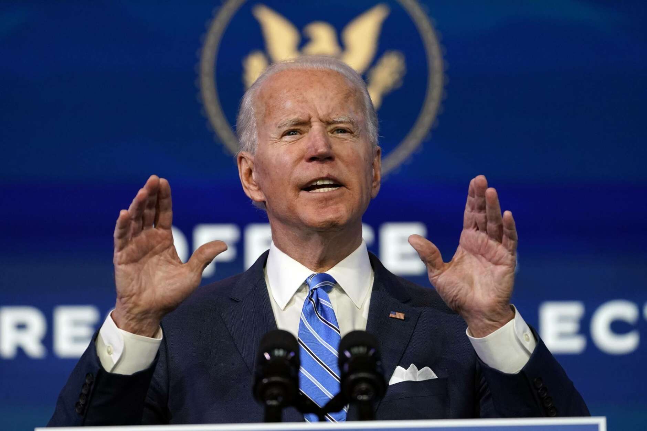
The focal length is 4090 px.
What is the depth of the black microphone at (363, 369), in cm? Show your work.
Edge pixels: (361, 330), (364, 420)
Actual span parallel to the image plane ≈ 10.3 cm
Span in pixels = √((364 - 361)² + (420 - 330)²) = 90 px
Depth = focal length · actual span / span in pixels = 4090 · 10.3 / 90 = 468.1 cm
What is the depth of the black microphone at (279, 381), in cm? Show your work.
Edge pixels: (278, 329), (274, 422)
Actual span parallel to the image plane ≈ 10.6 cm
Span in pixels = √((278 - 274)² + (422 - 329)²) = 93 px
Depth = focal length · actual span / span in pixels = 4090 · 10.6 / 93 = 466.2 cm
